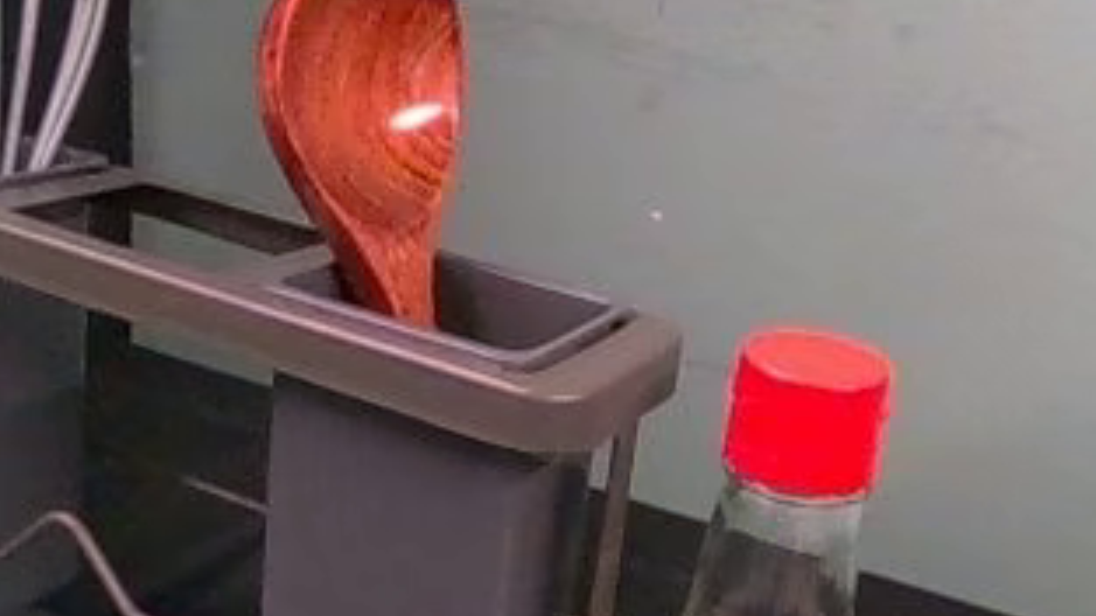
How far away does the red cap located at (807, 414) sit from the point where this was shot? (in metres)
0.247 m

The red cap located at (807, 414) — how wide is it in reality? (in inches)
1.1 in

